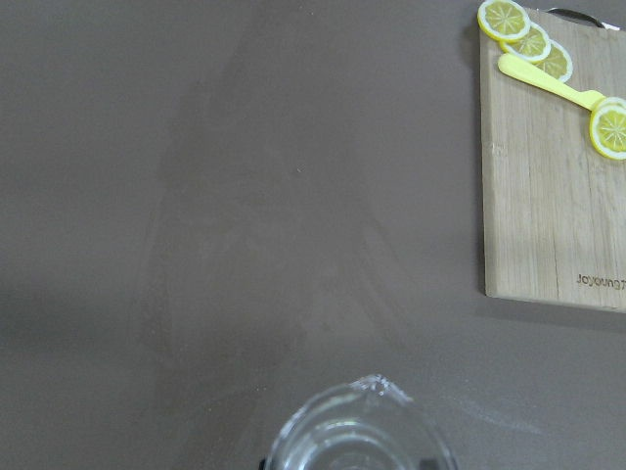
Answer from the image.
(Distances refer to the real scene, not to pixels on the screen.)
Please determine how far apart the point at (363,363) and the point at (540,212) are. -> 22.6 cm
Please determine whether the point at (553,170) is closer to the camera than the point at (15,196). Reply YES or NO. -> NO
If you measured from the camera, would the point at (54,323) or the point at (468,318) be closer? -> The point at (54,323)
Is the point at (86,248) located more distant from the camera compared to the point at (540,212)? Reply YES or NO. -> NO
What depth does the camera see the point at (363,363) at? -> 38.1 cm
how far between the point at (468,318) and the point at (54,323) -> 34.3 cm
